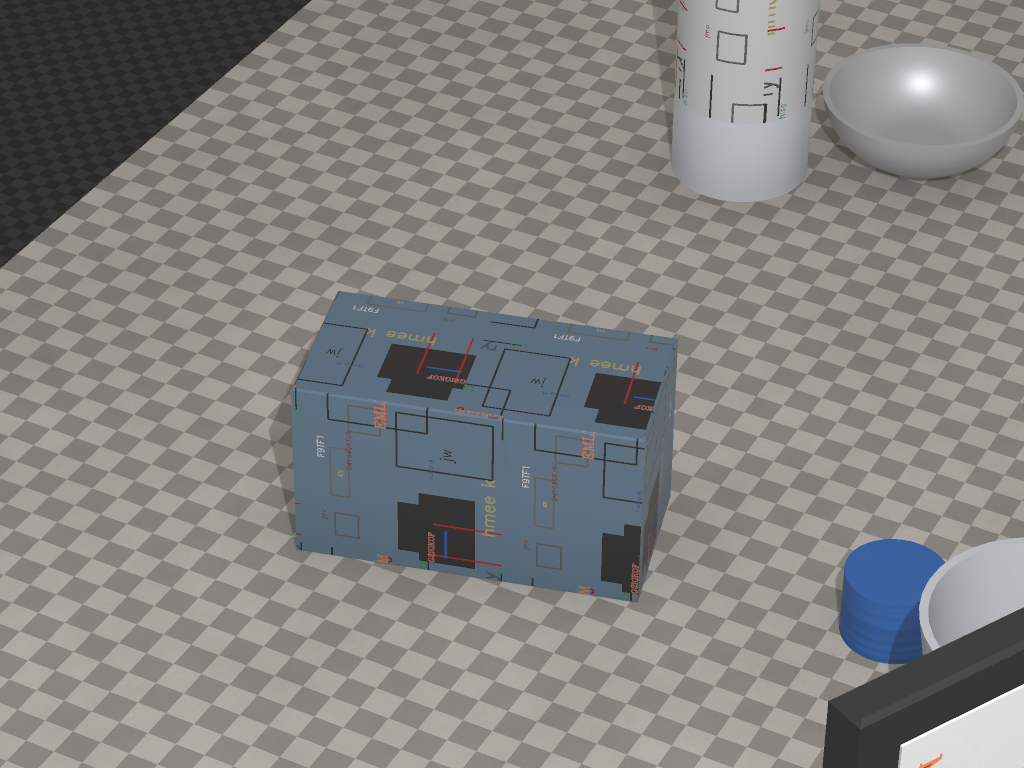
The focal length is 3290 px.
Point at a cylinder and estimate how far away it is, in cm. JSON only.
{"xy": [885, 599], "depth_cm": 117.2}
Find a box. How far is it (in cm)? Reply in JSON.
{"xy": [484, 444], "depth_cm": 118.3}
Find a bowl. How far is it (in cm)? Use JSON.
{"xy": [922, 108], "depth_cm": 147.7}
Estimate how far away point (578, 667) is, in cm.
118.3
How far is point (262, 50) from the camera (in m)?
1.52
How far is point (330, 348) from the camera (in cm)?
120.9
